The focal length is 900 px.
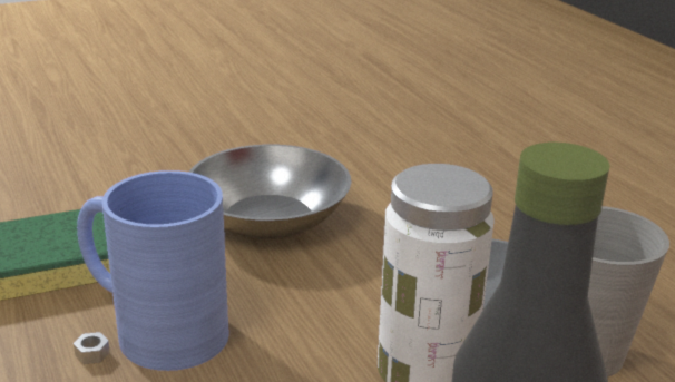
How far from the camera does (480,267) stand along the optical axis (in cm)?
50.8

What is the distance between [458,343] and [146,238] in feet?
0.627

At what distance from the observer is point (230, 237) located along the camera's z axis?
0.713 meters

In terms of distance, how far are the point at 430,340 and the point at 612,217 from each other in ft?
0.494

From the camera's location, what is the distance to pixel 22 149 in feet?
2.784

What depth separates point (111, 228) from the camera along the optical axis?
20.92 inches

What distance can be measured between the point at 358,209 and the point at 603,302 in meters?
0.268

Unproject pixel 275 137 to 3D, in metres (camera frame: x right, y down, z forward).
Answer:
(-0.061, -0.052, 0.885)

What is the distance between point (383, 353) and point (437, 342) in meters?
0.041

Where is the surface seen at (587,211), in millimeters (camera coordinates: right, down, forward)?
(84, 7, 308)

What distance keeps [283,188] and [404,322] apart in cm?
27.7

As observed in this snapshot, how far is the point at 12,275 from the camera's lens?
622mm

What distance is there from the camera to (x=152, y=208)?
58.8 cm

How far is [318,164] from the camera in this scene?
76.7 cm

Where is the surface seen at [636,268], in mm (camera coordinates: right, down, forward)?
(171, 45, 522)

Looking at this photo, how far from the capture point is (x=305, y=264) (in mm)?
681

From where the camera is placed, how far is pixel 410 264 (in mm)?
502
